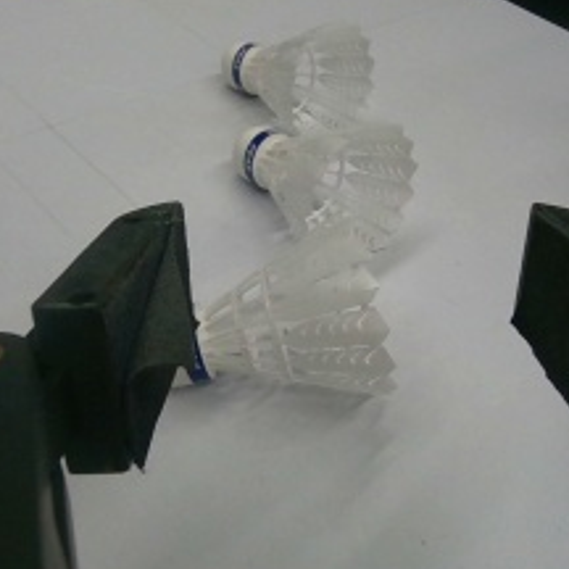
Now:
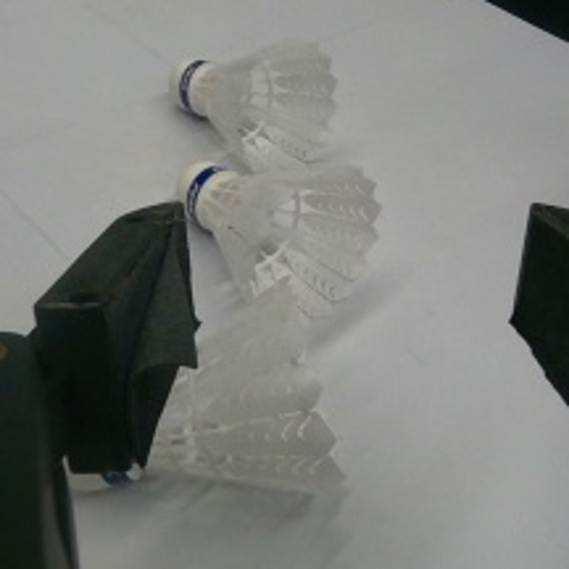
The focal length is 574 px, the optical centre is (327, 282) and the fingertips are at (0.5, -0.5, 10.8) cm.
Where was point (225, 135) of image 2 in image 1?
[274, 110]
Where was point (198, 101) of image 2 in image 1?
[250, 79]
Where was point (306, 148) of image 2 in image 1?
[345, 123]
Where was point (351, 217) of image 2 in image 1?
[390, 175]
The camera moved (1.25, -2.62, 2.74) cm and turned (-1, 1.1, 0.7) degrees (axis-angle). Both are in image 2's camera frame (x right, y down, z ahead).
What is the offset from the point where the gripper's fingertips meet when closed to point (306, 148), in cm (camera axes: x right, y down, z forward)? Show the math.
Same point in image 1: (345, 123)
Lens distortion: small
With the camera's turn undone = (345, 123) rotated by (1, -1.1, -0.7) degrees = (332, 112)
Parallax in y = 112 - 148 = -36 px
Pixels from centre = 112 - 282 = -170 px
Depth = (focal length × move down - pixels from centre × move ahead) / parallax = (574 × (-2.62) - (-170) × 2.74) / (-36) = (-1503.88 - (-465.8)) / (-36) = -1038.08 / (-36) = 28.8 cm
Right of the camera = (x - centre x) × depth / focal length = (306 - 327) × 28.8 / 574 = -1.1 cm
Down from the camera = (y - centre y) × depth / focal length = (148 - 282) × 28.8 / 574 = -6.7 cm
From the fingertips = (right, down, depth) - fingertips = (-1.1, -6.7, 28.8) - (0.5, -0.5, 10.8) = (-1.6, -6.2, 18.0) cm
Between the fingers? no
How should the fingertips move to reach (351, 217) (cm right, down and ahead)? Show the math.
Same point in image 1: (390, 175)
Lens distortion: small
With the camera's turn undone = (390, 175) rotated by (1, -1.1, -0.7) degrees = (378, 164)
Parallax in y = 164 - 217 = -53 px
Pixels from centre = 164 - 282 = -118 px
Depth = (focal length × move down - pixels from centre × move ahead) / parallax = (574 × (-2.62) - (-118) × 2.74) / (-53) = (-1503.88 - (-323.32)) / (-53) = -1180.56 / (-53) = 22.3 cm
Right of the camera = (x - centre x) × depth / focal length = (351 - 327) × 22.3 / 574 = 0.9 cm
Down from the camera = (y - centre y) × depth / focal length = (217 - 282) × 22.3 / 574 = -2.5 cm
From the fingertips = (right, down, depth) - fingertips = (0.9, -2.5, 22.3) - (0.5, -0.5, 10.8) = (0.4, -2.0, 11.5) cm
Between the fingers? no
